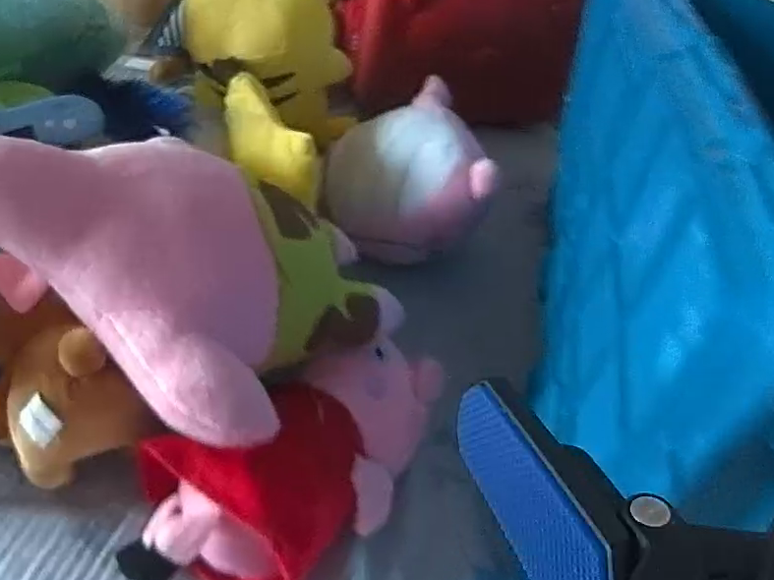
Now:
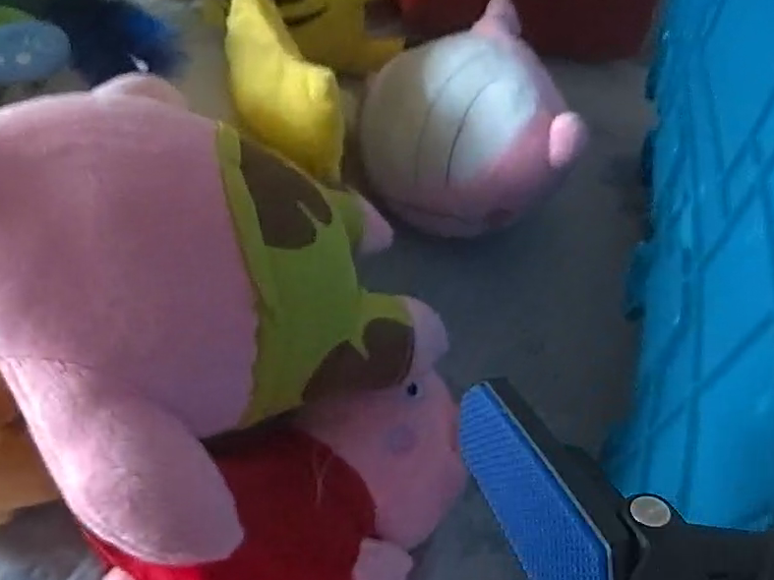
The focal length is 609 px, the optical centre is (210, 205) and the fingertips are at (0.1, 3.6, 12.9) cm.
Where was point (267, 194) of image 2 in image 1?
[279, 206]
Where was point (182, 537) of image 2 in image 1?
[242, 418]
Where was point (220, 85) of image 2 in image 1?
[222, 148]
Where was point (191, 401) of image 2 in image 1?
[237, 339]
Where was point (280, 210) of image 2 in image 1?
[288, 216]
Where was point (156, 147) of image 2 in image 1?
[207, 172]
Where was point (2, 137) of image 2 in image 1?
[102, 164]
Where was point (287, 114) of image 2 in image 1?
[277, 166]
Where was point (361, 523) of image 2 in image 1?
[354, 443]
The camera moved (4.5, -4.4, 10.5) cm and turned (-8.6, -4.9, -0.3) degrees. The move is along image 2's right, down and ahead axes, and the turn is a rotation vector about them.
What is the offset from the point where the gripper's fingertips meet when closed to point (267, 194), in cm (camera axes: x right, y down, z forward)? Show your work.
Match in image 1: (279, 206)
Lens distortion: small
Without the rotation = (279, 206) rotated by (8.6, 4.9, 0.3) degrees = (334, 114)
Disparity in y = 114 − 194 = -80 px
Pixels from centre = 114 − 205 = -91 px
Depth = (focal length × move down − pixels from centre × move ahead) / disparity = (609 × (-4.4) − (-91) × 10.5) / (-80) = (-2679.6 − (-955.5)) / (-80) = -1724.1 / (-80) = 21.6 cm
Right of the camera = (x − centre x) × depth / focal length = (267 − 210) × 21.6 / 609 = 2.0 cm
Down from the camera = (y − centre y) × depth / focal length = (194 − 205) × 21.6 / 609 = -0.4 cm
Offset = (right, down, depth) − fingertips = (2.0, -0.4, 21.6) − (0.1, 3.6, 12.9) = (1.9, -4.0, 8.7) cm
Would closing now pinch that exact spot? no
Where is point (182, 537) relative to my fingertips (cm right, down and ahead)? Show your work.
Match in image 1: (242, 418)
Lens distortion: too large to triangulate
Estimated depth ≈ 16.5 cm
Right of the camera ≈ -0.9 cm
Down from the camera ≈ 10.1 cm
Offset = (right, down, depth) − fingertips = (-0.9, 10.1, 16.5) − (0.1, 3.6, 12.9) = (-1.0, 6.5, 3.6) cm
Would closing now pinch that exact spot? no
